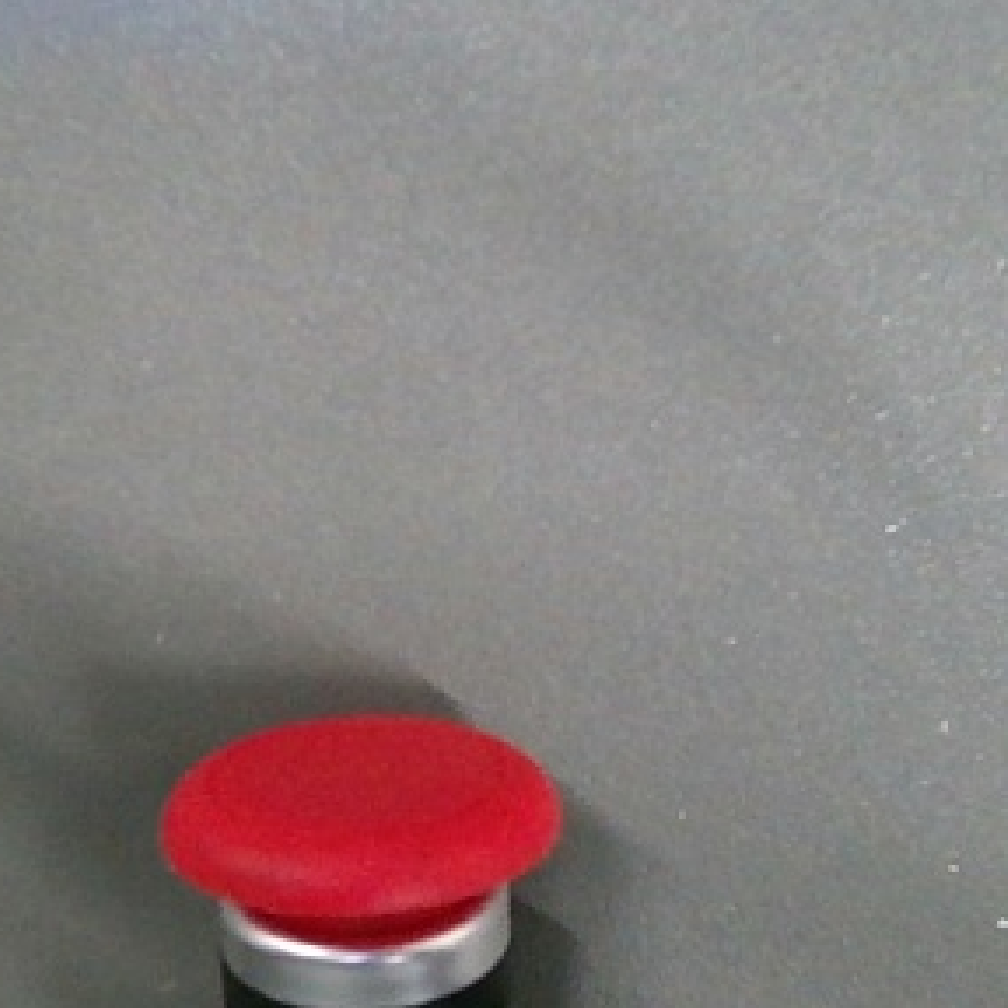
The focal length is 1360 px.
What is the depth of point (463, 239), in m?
0.139
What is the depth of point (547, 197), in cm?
13.8
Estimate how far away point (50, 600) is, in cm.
15.1
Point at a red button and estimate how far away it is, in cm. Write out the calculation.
Pixel: (358, 831)
Opposite edges: (162, 829), (558, 829)
Size in pixels = 558 - 162 = 396 px
Real size ≈ 3.8 cm
Depth = focal length · real size / size in pixels = 1360 · 3.8 / 396 = 13.1 cm
